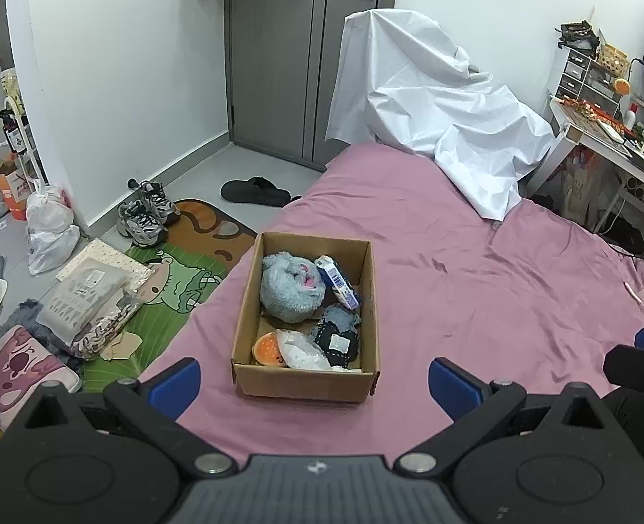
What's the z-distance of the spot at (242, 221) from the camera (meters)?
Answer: I'd estimate 1.303 m.
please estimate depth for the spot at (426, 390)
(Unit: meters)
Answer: 0.415 m.
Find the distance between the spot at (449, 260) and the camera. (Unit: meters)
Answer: About 0.578 m from the camera.
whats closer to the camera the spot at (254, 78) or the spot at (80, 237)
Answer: It looks like the spot at (80, 237) is nearer.
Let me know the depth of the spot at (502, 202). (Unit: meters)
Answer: 0.683 m from the camera.
